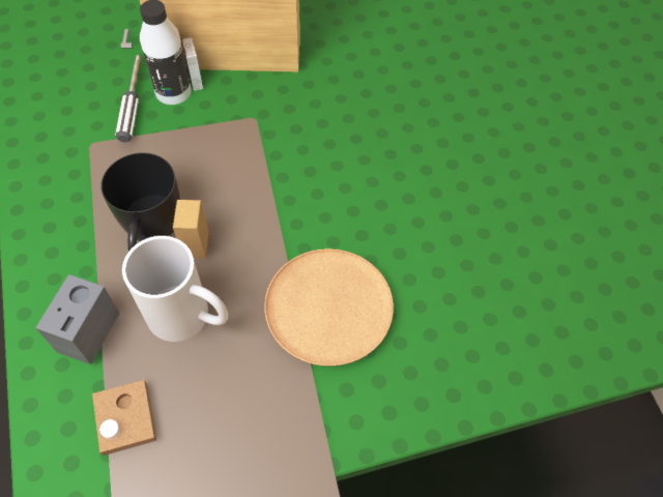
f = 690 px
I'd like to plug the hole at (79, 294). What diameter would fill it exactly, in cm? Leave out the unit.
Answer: 2
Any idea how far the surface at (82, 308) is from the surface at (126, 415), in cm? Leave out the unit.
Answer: 12
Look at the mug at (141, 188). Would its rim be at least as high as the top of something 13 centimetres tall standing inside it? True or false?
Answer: False
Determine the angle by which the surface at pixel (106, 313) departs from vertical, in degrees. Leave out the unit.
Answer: 0
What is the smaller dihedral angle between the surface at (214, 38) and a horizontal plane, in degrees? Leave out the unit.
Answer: 90
